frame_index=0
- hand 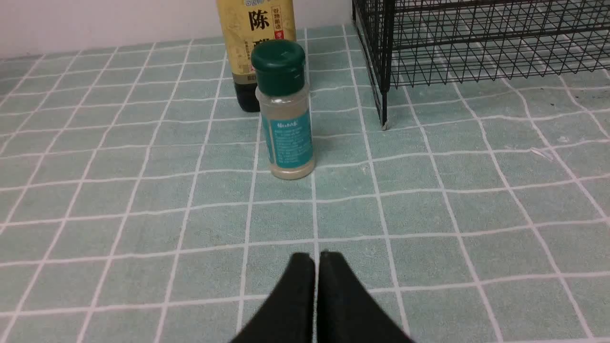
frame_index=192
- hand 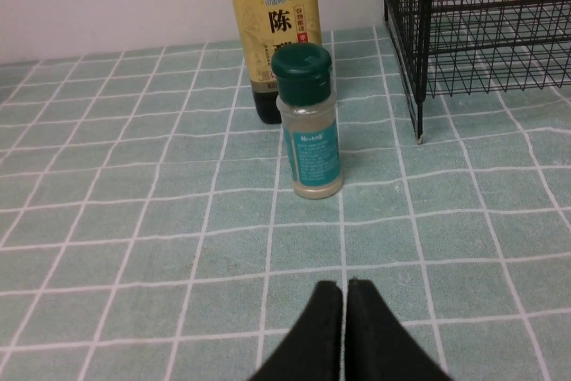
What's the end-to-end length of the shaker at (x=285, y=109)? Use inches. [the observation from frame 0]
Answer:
4 inches
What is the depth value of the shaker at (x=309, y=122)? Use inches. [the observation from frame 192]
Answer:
12 inches
